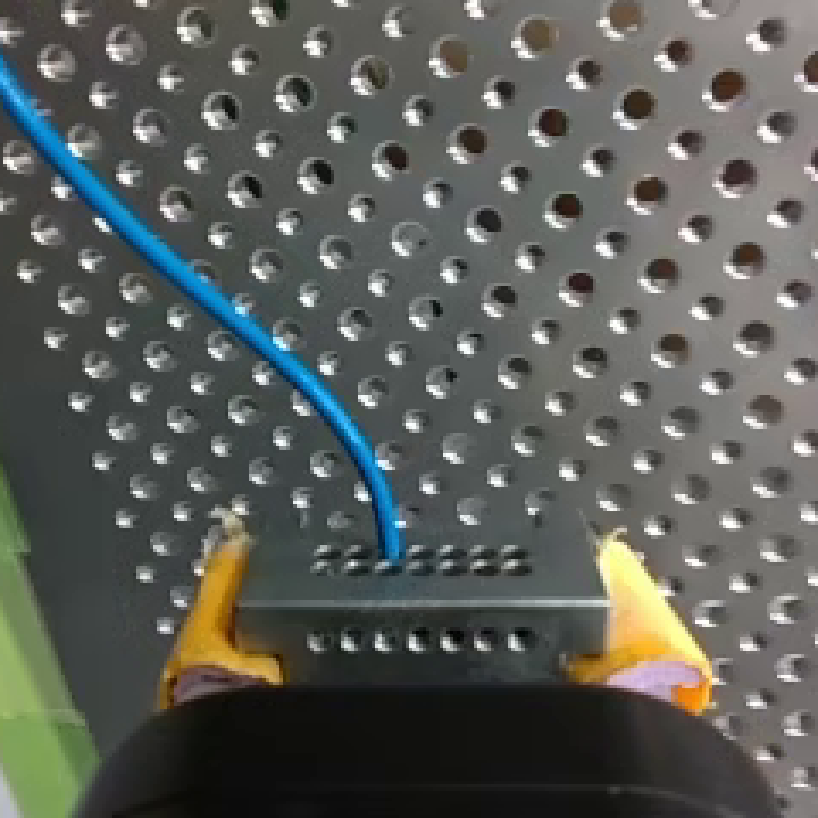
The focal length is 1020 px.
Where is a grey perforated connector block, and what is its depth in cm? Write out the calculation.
Position in the image: (482, 611)
Opposite edges: (239, 612), (603, 594)
Apparent size = √((603 - 239)² + (612 - 594)²) = 364 px
Real size ≈ 4.0 cm
Depth = focal length × real size / apparent size = 1020 × 4.0 / 364 = 11.2 cm
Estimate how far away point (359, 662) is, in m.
0.11
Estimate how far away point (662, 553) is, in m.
0.29
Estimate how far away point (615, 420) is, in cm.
27.6
